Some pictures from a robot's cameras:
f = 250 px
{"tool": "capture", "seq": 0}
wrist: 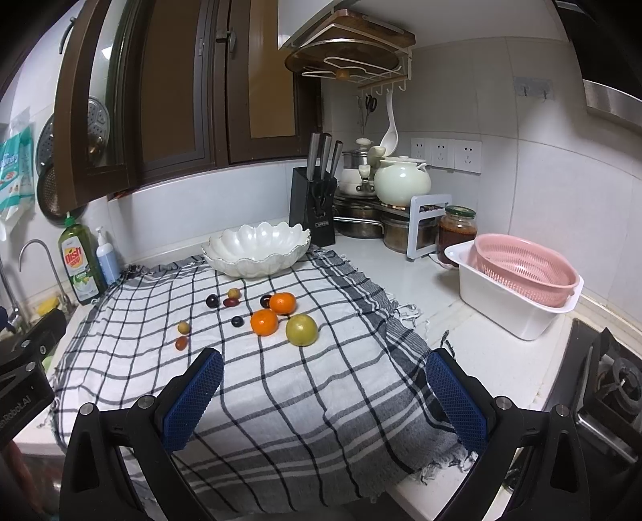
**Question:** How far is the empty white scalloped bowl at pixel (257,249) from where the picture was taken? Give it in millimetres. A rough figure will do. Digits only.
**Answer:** 700

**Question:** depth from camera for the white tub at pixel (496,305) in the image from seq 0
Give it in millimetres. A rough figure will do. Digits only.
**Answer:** 354

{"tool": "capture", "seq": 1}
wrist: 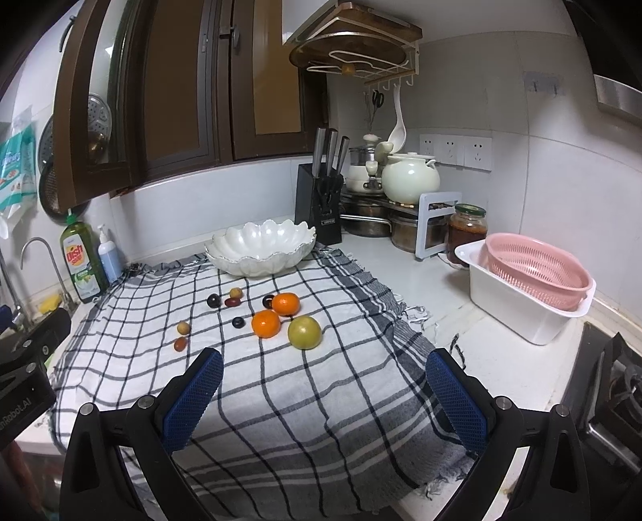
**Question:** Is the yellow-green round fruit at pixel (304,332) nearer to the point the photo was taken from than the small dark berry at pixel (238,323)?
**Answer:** yes

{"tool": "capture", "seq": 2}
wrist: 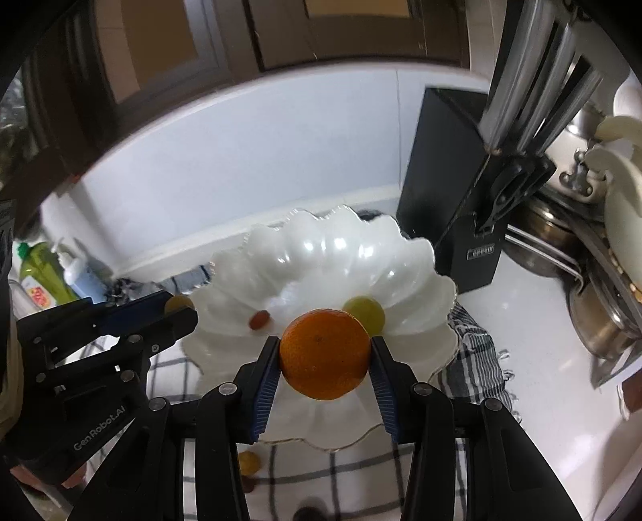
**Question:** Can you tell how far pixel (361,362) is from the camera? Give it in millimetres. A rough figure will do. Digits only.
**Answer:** 100

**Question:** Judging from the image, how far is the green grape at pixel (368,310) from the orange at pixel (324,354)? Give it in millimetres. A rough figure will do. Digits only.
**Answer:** 147

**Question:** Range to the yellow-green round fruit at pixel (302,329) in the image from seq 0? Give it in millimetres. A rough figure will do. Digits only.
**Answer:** 351

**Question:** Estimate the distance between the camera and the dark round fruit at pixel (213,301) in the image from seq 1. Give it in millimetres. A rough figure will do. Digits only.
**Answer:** 439

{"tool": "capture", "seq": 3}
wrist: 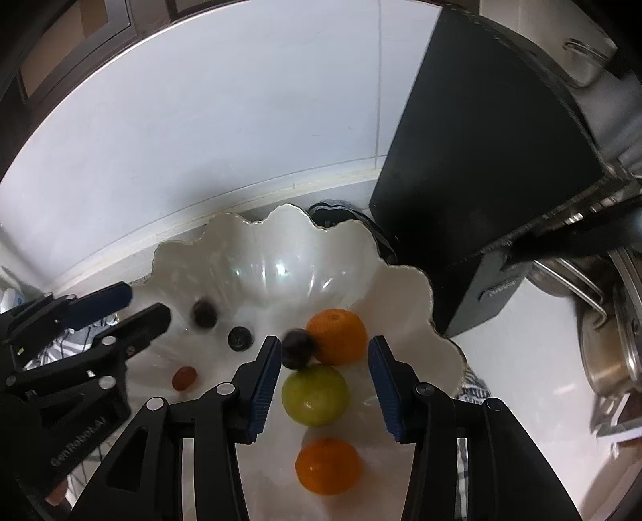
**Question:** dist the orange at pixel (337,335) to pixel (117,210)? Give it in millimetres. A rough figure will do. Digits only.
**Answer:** 266

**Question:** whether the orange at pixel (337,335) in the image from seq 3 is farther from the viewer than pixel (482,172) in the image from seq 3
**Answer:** yes

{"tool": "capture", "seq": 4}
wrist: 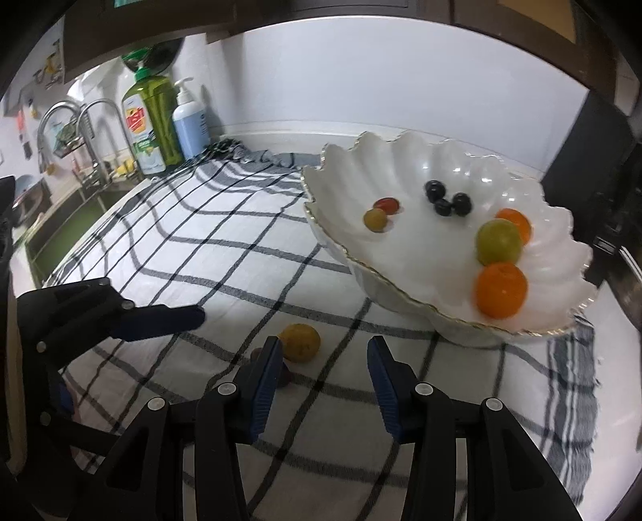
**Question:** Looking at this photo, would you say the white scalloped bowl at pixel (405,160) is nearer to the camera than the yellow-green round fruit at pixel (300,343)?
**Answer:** no

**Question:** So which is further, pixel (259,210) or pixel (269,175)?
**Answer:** pixel (269,175)

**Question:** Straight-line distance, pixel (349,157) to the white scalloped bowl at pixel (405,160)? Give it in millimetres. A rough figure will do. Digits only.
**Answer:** 79

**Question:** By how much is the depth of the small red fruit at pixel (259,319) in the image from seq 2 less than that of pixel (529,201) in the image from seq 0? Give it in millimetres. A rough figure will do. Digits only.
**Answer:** 146

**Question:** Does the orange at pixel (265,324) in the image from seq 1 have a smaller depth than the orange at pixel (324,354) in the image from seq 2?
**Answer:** no

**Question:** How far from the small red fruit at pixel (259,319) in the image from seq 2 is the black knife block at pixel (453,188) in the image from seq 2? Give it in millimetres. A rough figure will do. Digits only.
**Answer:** 251

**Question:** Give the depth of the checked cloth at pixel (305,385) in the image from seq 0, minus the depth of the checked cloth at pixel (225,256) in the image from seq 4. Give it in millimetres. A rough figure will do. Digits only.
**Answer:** 67

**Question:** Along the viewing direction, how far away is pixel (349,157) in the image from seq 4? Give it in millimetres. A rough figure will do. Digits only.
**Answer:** 249

